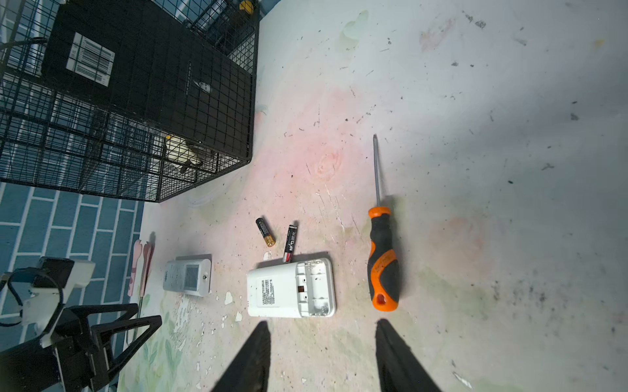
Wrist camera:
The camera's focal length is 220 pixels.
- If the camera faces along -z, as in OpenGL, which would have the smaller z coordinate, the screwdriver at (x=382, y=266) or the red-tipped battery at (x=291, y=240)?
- the red-tipped battery
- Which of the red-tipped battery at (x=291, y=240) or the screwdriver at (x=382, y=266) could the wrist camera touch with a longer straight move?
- the red-tipped battery
